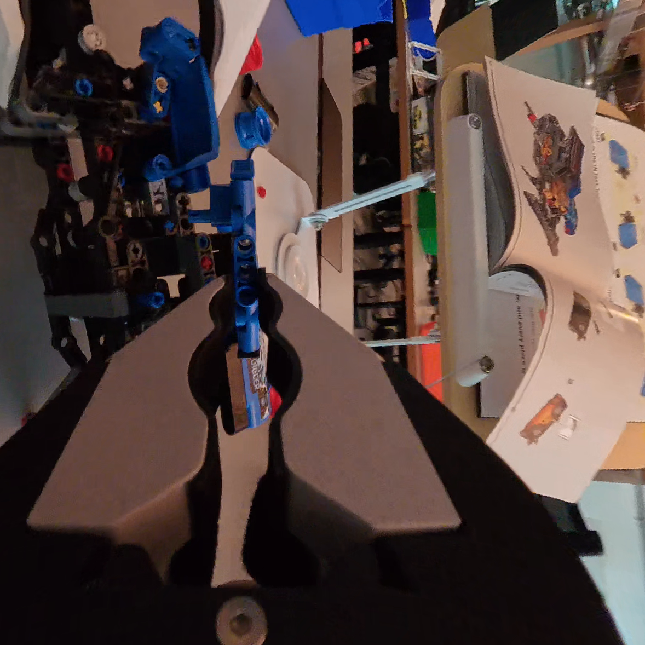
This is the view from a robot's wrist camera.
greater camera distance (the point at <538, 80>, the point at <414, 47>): The point at <414, 47>
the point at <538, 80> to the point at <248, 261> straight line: 376mm
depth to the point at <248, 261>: 140mm
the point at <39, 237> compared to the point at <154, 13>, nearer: The point at <39, 237>
